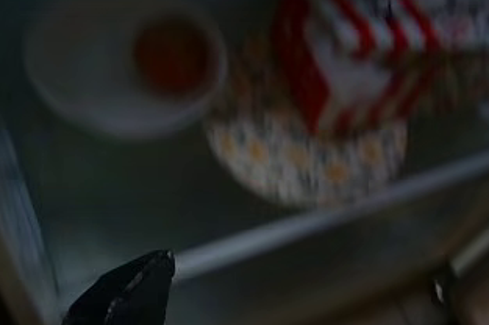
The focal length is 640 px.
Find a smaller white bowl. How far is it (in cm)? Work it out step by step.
Position in the image: (122, 61)
Edges: (24, 64), (227, 64)
Size in the image = 227 − 24 = 203 px
True size ≈ 15.2 cm
Depth = focal length × true size ÷ size in the image = 640 × 15.2 ÷ 203 = 47.9 cm
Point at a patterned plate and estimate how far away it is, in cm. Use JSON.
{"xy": [303, 150], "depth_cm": 55.0}
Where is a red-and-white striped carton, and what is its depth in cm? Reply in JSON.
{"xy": [383, 39], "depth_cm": 48.7}
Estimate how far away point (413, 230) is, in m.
0.749
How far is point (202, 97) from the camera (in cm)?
51.2
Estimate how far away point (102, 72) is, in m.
0.512
